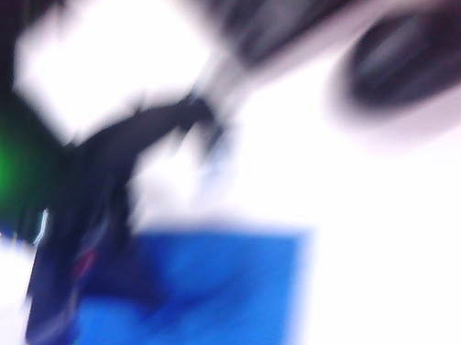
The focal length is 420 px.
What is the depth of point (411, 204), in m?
0.272
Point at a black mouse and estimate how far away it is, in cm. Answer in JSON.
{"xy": [416, 54], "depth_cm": 25.3}
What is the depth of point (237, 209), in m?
0.287
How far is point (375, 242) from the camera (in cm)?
27.1
